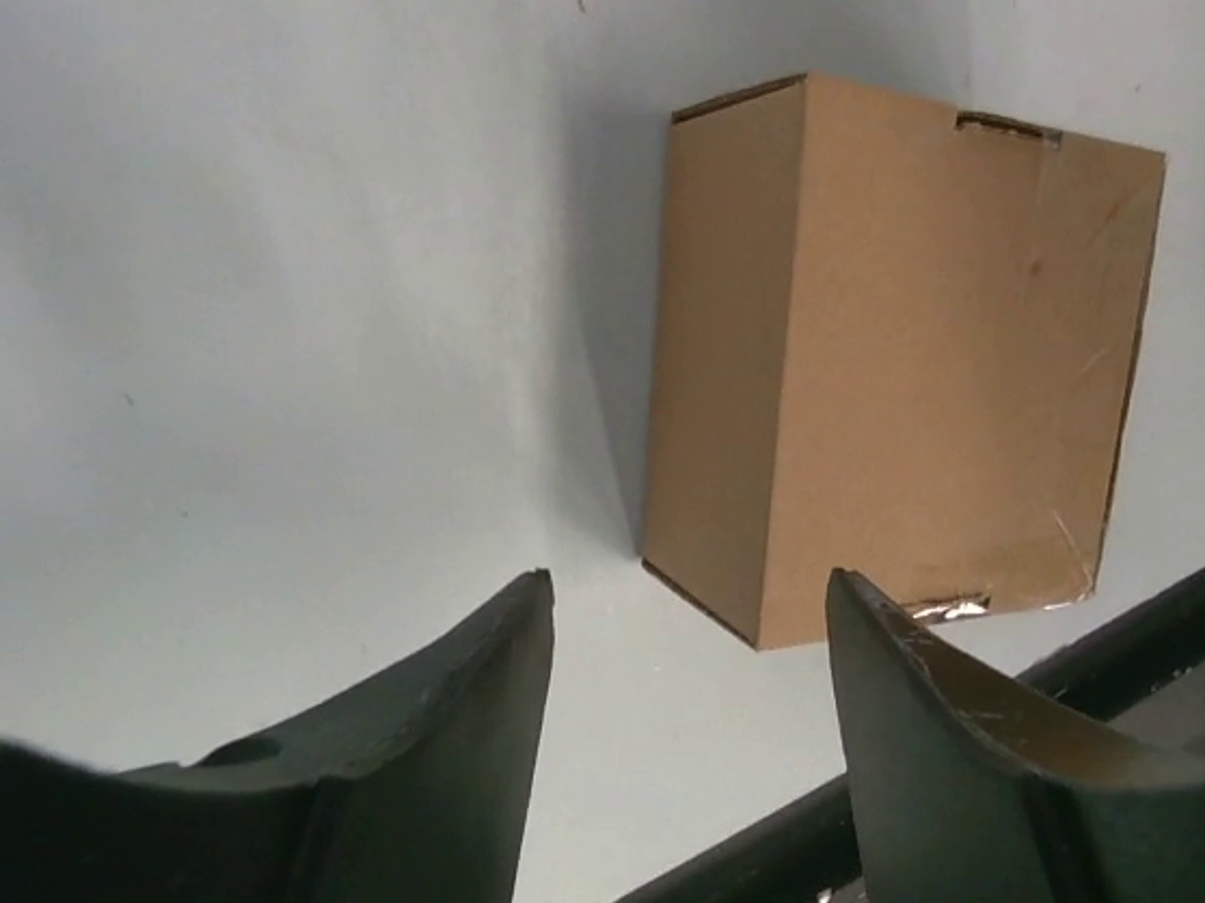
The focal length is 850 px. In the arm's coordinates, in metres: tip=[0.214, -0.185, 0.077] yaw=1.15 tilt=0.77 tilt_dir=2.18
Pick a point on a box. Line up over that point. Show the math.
Box: at (897, 338)
Where the gripper would land: (564, 482)
Offset right in the picture: about 0.053 m
Offset up in the picture: about 0.038 m
Picture right, in the arm's axes = (cos(yaw), sin(yaw)) = (cos(1.15), sin(1.15)) = (0.408, 0.913)
Picture up, in the arm's axes = (-sin(yaw), cos(yaw)) = (-0.913, 0.408)
Move = offset right * picture right + offset up * picture up = 0.053 * (0.408, 0.913) + 0.038 * (-0.913, 0.408) = (-0.013, 0.064) m
New position = tip + move = (0.214, -0.185) + (-0.013, 0.064) = (0.201, -0.121) m
Length of the move = sqrt((-0.013)^2 + 0.064^2) = 0.065 m
Already lined up (within 0.02 m)? 0.065 >= 0.02, so no
